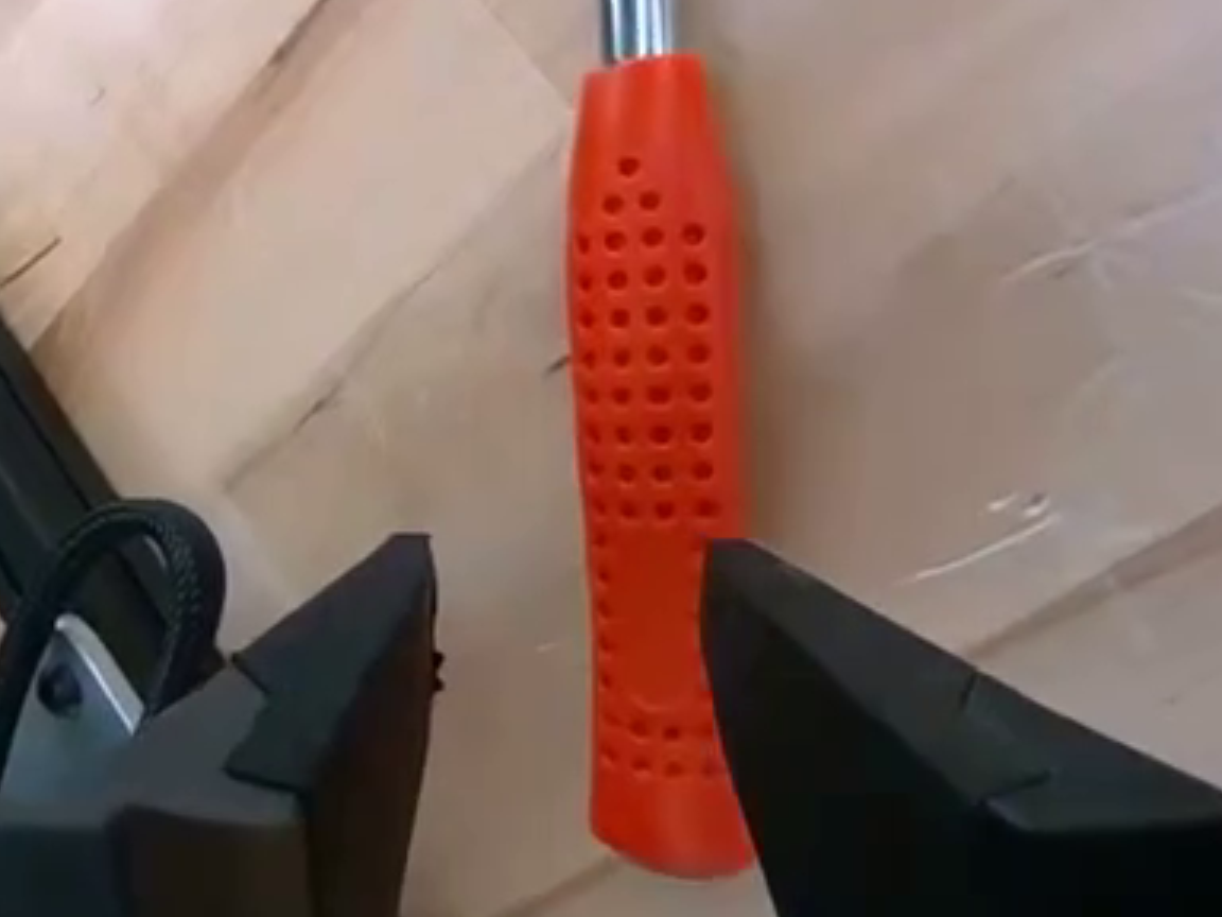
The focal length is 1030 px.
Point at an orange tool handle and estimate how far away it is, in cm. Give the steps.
Pixel: (666, 431)
Opposite edges: (567, 355), (739, 348)
Size in pixels = √((739 − 567)² + (355 − 348)²) = 172 px
True size ≈ 2.2 cm
Distance = focal length × true size / size in pixels = 1030 × 2.2 / 172 = 13.2 cm
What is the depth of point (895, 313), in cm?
13.1
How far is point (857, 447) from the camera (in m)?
0.13
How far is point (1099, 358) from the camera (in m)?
0.12
